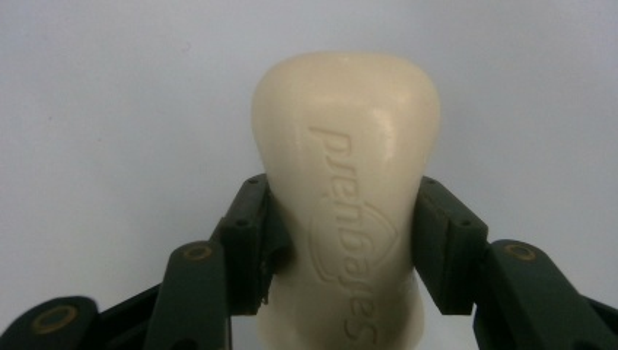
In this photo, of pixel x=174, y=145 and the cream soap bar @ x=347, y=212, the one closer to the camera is the cream soap bar @ x=347, y=212.
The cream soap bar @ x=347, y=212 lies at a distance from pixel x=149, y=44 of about 13.0 centimeters.
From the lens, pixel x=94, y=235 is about 15.3 centimeters away.
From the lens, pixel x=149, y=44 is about 14.7 centimeters away.
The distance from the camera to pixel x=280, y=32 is 14.6 centimeters.
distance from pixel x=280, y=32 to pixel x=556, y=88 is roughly 13.3 centimeters
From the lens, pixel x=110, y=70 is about 14.8 centimeters away.
